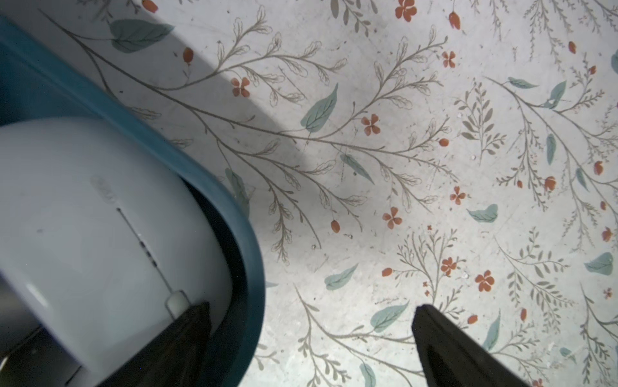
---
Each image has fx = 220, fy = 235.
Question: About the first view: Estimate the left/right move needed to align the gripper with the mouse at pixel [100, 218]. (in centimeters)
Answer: 7.0 cm to the left

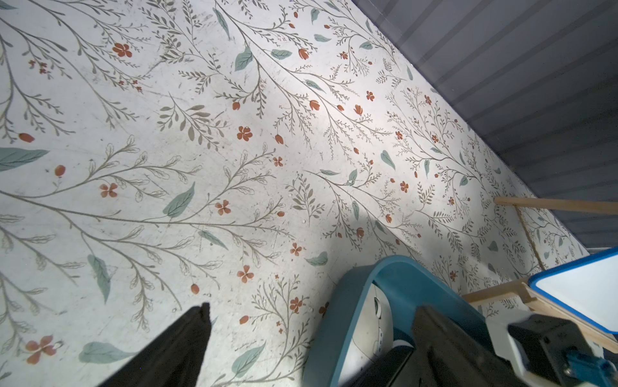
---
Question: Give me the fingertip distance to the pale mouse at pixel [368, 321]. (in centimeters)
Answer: 13.2 cm

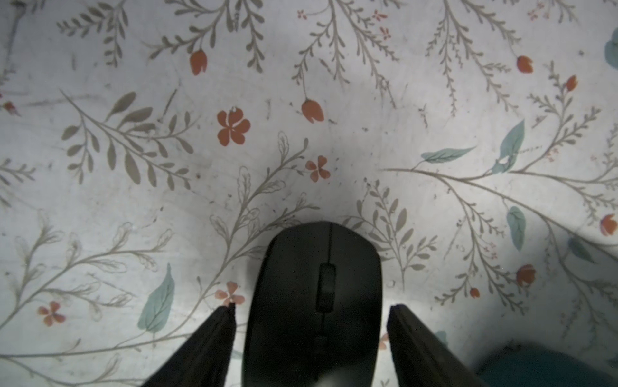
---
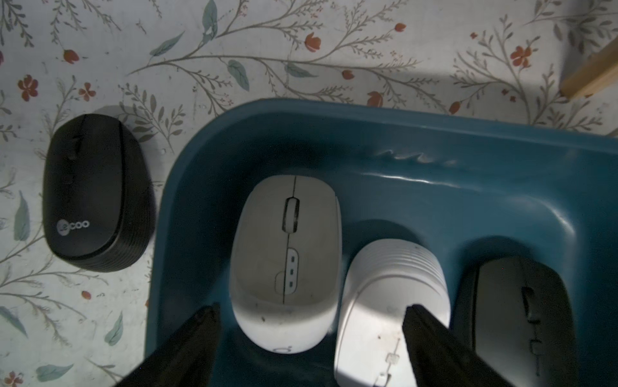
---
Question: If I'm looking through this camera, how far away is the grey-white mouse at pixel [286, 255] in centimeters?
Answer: 11.4 cm

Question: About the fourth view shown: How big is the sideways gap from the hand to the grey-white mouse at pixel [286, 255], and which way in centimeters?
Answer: 1.2 cm to the left

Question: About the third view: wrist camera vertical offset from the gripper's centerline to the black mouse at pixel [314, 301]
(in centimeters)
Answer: 1.2 cm up

